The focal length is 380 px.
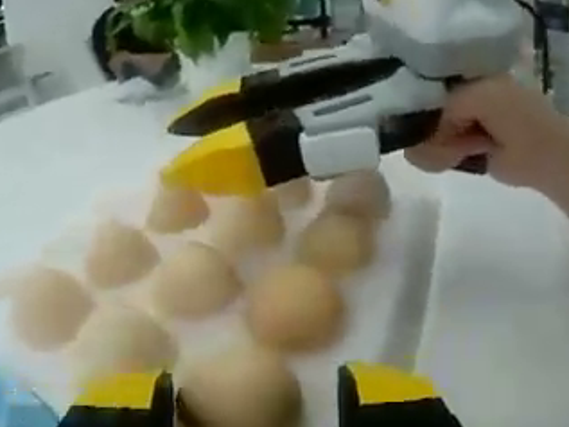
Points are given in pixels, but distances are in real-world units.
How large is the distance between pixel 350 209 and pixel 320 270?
0.048 meters

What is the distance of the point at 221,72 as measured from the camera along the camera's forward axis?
2.242ft

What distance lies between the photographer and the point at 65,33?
2564 mm

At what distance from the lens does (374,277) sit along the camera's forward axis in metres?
0.184

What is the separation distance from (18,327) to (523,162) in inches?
10.58

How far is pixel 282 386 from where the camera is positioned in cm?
10.3

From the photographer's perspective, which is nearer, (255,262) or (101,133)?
(255,262)

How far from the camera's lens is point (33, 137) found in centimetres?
59.6

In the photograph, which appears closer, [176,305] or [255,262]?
[176,305]

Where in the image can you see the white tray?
[411,268]

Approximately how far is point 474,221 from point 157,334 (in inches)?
9.89

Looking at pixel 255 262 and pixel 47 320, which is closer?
pixel 47 320

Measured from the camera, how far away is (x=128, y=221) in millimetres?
238

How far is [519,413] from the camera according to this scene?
13.3cm

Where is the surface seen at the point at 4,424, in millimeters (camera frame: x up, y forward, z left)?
(-83, 97, 102)

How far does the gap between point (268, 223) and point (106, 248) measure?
90 mm

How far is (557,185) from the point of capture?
0.585 ft

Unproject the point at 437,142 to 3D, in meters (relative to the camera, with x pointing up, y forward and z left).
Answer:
(0.038, 0.194, -0.084)
